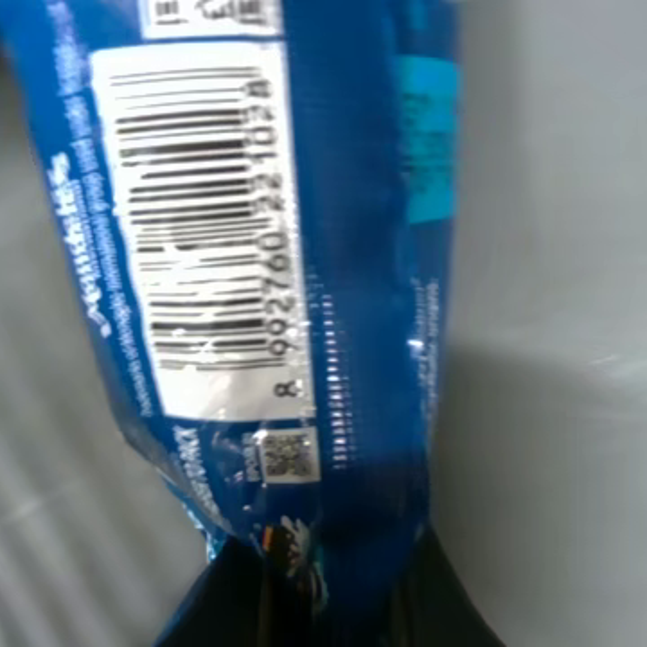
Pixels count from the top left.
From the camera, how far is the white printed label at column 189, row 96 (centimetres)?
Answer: 6.1 cm
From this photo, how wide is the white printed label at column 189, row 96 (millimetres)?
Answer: 20 mm
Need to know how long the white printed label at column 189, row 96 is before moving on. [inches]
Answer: 1.7 in
